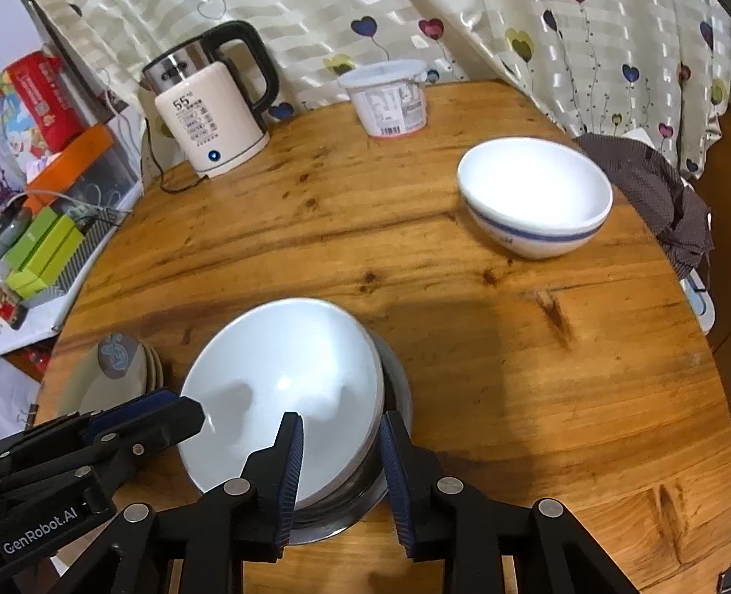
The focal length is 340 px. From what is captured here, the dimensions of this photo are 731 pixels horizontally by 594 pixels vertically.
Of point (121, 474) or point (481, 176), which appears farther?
point (481, 176)

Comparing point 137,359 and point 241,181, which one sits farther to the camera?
point 241,181

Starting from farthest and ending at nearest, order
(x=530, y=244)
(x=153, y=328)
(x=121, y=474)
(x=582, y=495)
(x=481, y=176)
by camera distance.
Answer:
1. (x=153, y=328)
2. (x=481, y=176)
3. (x=530, y=244)
4. (x=582, y=495)
5. (x=121, y=474)

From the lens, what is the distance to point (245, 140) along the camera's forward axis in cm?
48.6

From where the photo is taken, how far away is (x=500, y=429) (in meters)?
0.167

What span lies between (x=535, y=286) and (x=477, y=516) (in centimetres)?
19.1

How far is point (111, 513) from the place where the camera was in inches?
2.74

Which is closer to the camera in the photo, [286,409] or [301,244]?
[286,409]

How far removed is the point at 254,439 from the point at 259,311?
70mm

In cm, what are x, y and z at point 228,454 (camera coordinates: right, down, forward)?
(-6.9, 7.9, 14.6)

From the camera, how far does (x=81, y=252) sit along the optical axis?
50.3cm

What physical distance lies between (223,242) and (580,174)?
1.175 feet

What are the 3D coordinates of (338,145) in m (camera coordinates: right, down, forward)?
(-0.033, -0.211, 0.434)

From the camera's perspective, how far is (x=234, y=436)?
15.5 centimetres

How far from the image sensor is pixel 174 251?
1.260 feet

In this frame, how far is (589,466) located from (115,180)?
3.271 feet

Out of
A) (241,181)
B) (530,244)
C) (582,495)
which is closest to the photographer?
(582,495)

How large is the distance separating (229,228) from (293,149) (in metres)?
0.183

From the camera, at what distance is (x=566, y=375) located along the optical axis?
0.174 m

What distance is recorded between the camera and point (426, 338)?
0.707 ft

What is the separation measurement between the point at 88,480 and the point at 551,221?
0.988 ft

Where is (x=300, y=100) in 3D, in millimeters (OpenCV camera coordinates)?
(-118, -388, 569)

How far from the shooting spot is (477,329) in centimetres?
21.0
